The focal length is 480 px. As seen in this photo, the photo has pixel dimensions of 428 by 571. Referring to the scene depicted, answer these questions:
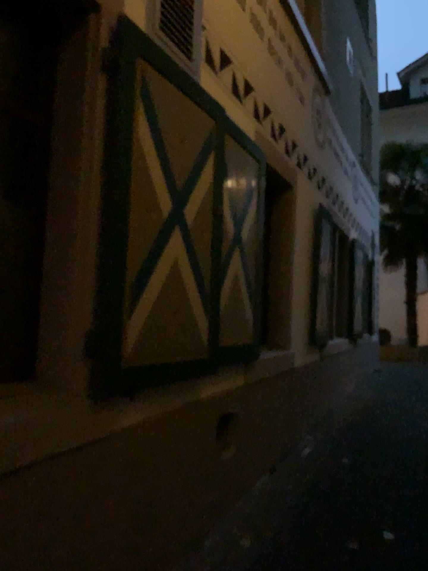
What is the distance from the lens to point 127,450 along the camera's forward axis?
2.05 metres

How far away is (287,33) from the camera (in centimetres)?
448

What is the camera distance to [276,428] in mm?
4012

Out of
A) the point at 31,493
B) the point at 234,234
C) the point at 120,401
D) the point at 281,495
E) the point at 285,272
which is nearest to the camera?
the point at 31,493

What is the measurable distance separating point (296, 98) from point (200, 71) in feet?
7.55

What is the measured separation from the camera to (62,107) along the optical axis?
1.90 metres

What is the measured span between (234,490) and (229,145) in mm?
2232

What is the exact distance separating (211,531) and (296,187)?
9.98ft

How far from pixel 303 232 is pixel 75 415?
3.44 m

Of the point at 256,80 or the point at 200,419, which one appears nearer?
the point at 200,419

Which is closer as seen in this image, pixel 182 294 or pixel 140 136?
pixel 140 136

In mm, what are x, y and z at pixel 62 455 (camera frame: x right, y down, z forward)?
(-529, 616, 1683)

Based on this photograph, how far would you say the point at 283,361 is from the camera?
13.9 feet

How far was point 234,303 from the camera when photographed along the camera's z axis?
2998mm

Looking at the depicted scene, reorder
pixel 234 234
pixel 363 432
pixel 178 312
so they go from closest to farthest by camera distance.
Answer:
pixel 178 312, pixel 234 234, pixel 363 432

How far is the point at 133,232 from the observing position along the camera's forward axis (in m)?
2.03

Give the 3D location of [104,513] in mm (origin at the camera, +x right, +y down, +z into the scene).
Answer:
(-430, 927, 1904)

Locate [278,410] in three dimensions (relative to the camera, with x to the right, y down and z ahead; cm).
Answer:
(56, 111, 408)

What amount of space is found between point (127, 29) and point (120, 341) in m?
1.29

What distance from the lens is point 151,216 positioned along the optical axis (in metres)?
2.12

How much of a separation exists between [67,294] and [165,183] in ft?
2.31

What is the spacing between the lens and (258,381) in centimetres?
362

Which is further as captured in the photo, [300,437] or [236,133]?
[300,437]
